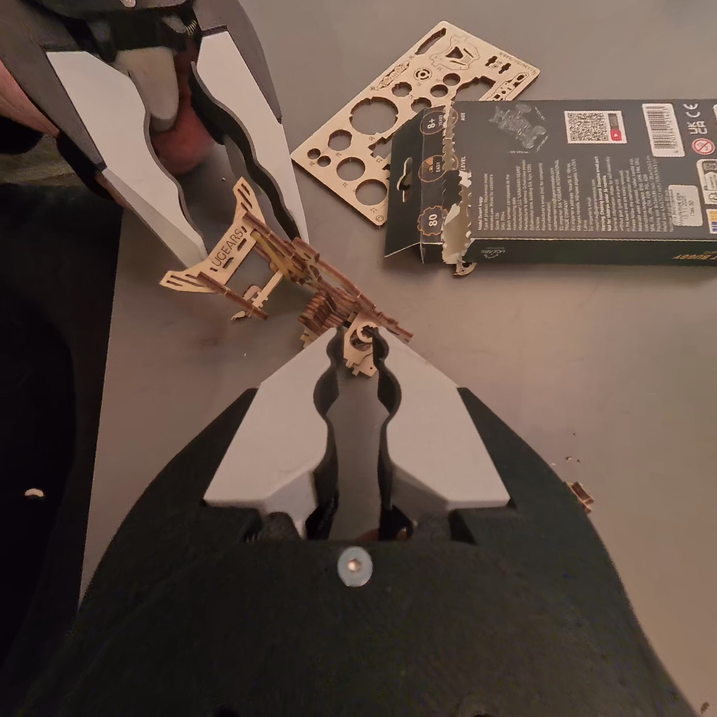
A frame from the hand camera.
How far would I have to move to get from the torn black cardboard box at <562, 186> to the spot at <170, 446> in a straight line, in inches? A rough figure will do.
10 inches.
How far does the spot at <634, 121> sit from the emptied plywood parts sheet at <407, 105>, in inches? A rough figure will do.
5 inches.
If you stretched a string from the spot at <682, 434> straight to the spot at <713, 622>, how long would it be, in inches? A rough figure will do.
3 inches.
What depth would a depth sensor at the camera report for the torn black cardboard box at <562, 186>, in inches? A rough figure will do.
6 inches.
What's the distance between the spot at <44, 76> and the spot at <440, 695>, in inches? A rough figure will do.
8 inches.
Check whether the distance from the camera to the emptied plywood parts sheet at <407, 105> exceeds 20 inches. Return a boolean.
False
